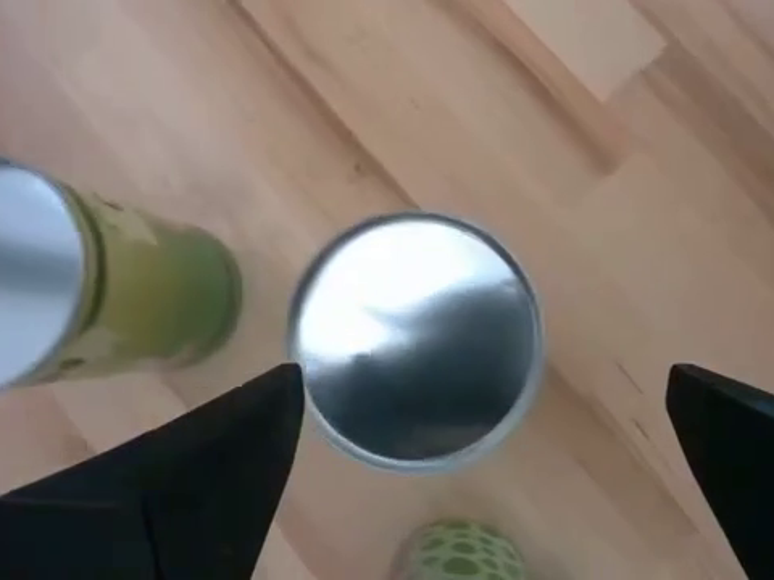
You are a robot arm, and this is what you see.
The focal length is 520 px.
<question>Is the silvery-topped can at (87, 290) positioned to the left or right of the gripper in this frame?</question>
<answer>left</answer>
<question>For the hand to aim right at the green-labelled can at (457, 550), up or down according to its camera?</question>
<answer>down</answer>
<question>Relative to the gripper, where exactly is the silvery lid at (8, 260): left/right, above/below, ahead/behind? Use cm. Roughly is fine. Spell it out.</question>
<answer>left thirteen centimetres / up one centimetre / forward four centimetres</answer>
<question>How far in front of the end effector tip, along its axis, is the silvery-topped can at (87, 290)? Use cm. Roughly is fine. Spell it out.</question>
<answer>four centimetres</answer>
